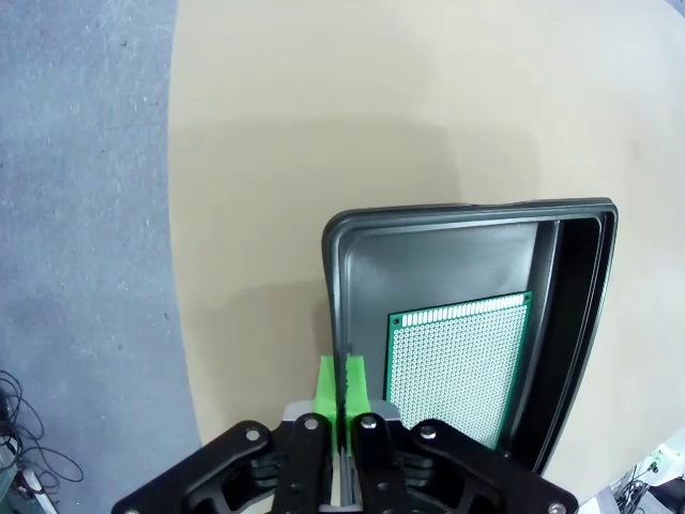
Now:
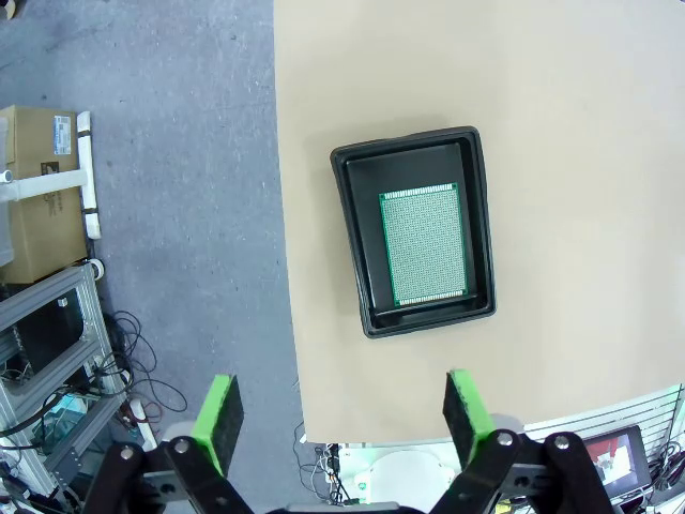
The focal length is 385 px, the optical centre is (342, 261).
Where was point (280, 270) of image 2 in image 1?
[170, 324]
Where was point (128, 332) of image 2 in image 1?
[9, 395]
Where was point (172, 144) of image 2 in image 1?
[45, 171]
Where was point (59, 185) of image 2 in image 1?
out of view
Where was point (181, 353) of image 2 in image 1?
[67, 420]
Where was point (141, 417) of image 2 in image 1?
[37, 487]
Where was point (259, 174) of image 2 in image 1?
[143, 209]
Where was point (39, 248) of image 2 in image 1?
out of view
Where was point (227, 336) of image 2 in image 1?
[115, 401]
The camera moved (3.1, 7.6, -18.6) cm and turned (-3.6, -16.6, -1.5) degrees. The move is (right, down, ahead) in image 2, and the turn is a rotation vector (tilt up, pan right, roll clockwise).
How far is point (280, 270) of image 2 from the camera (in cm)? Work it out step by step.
Same point in image 1: (170, 324)
Lens distortion: too large to triangulate
Depth by eye: about 133.6 cm
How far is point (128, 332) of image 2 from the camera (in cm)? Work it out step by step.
Same point in image 1: (9, 395)
Lens distortion: too large to triangulate
Depth by eye: about 143.0 cm
